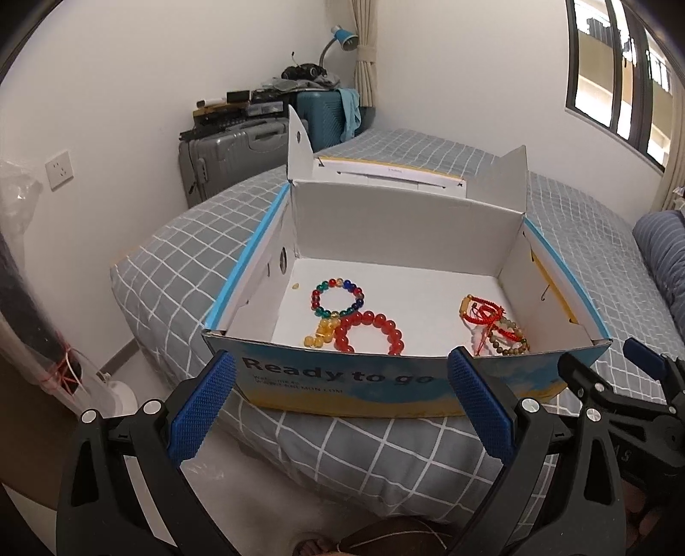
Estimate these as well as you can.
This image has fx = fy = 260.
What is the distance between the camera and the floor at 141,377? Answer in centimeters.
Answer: That's 74.2 centimeters.
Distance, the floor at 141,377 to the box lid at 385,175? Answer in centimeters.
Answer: About 106.2 centimeters, straight-line.
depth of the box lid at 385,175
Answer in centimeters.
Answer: Maybe 52.7 centimeters.
